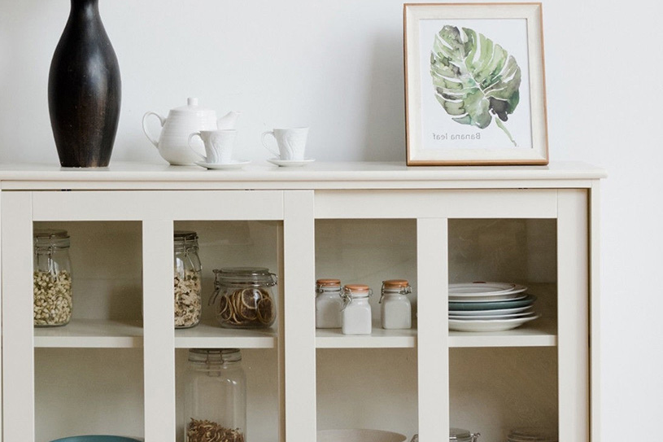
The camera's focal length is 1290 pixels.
Camera-to-black ceramic vase range, in feet? Return JSON.
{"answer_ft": 8.8}
Estimate, in the real 3D scene, the distance from the glass storage jar at (x=51, y=278) to the white ceramic teapot at (x=184, y=129). I need it in feet. Return JSON.
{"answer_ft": 1.4}
What is the distance between the camera and the white plate at (x=488, y=324), in feet? Return JSON.
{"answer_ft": 8.7}
